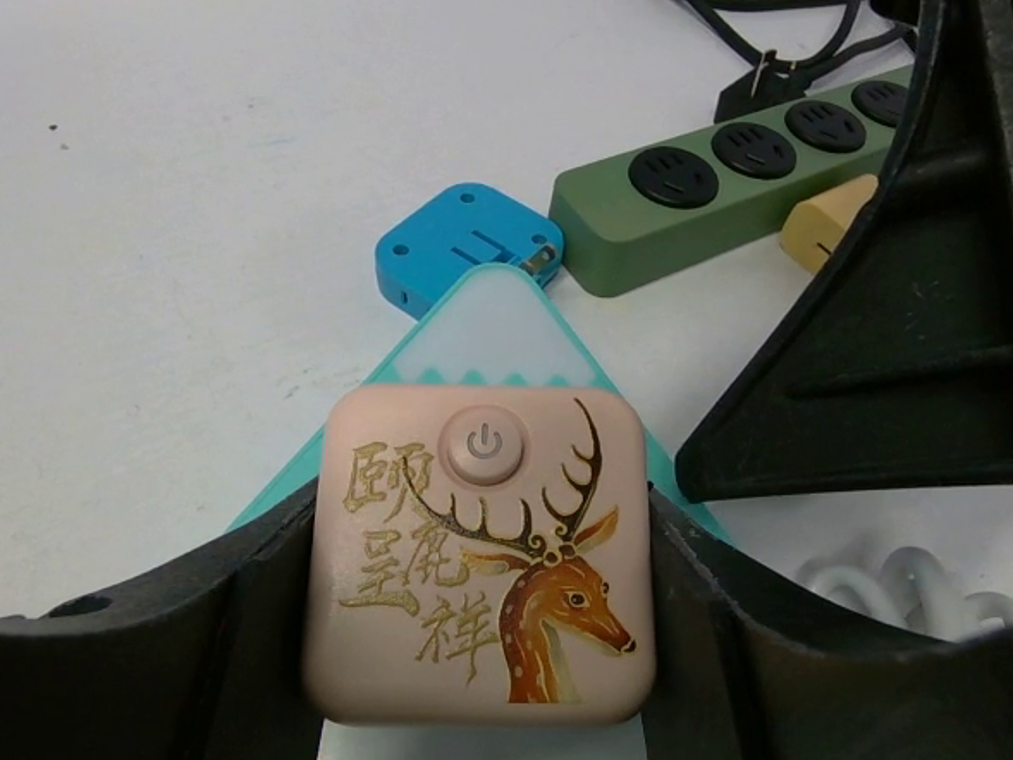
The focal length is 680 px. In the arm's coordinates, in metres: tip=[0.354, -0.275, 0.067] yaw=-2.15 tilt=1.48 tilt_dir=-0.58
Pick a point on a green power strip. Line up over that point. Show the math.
Green power strip: pixel (728, 184)
Spot straight below the gripper: (491, 491)
Error right in the image ≈ 0.092 m
Error up in the image ≈ 0.162 m
Image right, in the arm's axes = (cos(yaw), sin(yaw)) = (cos(-2.15), sin(-2.15)) = (-0.547, -0.837)
Image up, in the arm's axes = (-sin(yaw), cos(yaw)) = (0.837, -0.547)
Move = error right × image right + error up × image up = 0.092 × (-0.547, -0.837) + 0.162 × (0.837, -0.547) = (0.085, -0.166) m
Target = tip + move = (0.354, -0.275) + (0.085, -0.166) = (0.439, -0.441) m
Length of the move = √(0.085² + (-0.166)²) = 0.186 m
Lined up to begin with (within 0.02 m)? 0.186 ≥ 0.02, so no
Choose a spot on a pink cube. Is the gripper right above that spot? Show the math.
Pink cube: pixel (484, 554)
Spot straight below the gripper: (491, 491)
Error right in the image ≈ -0.002 m
Error up in the image ≈ -0.029 m
Image right, in the arm's axes = (cos(yaw), sin(yaw)) = (cos(-2.15), sin(-2.15)) = (-0.547, -0.837)
Image up, in the arm's axes = (-sin(yaw), cos(yaw)) = (0.837, -0.547)
Move = error right × image right + error up × image up = -0.002 × (-0.547, -0.837) + (-0.029) × (0.837, -0.547) = (-0.023, 0.018) m
Target = tip + move = (0.354, -0.275) + (-0.023, 0.018) = (0.331, -0.257) m
Length of the move = √((-0.023)² + 0.018²) = 0.029 m
Lined up (within 0.02 m)? 0.029 ≥ 0.02, so no
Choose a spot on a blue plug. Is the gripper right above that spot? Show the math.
Blue plug: pixel (456, 243)
Spot straight below the gripper: (491, 491)
Error right in the image ≈ -0.014 m
Error up in the image ≈ 0.128 m
Image right, in the arm's axes = (cos(yaw), sin(yaw)) = (cos(-2.15), sin(-2.15)) = (-0.547, -0.837)
Image up, in the arm's axes = (-sin(yaw), cos(yaw)) = (0.837, -0.547)
Move = error right × image right + error up × image up = -0.014 × (-0.547, -0.837) + 0.128 × (0.837, -0.547) = (0.115, -0.058) m
Target = tip + move = (0.354, -0.275) + (0.115, -0.058) = (0.469, -0.333) m
Length of the move = √(0.115² + (-0.058)²) = 0.129 m
Lined up (within 0.02 m)? 0.129 ≥ 0.02, so no
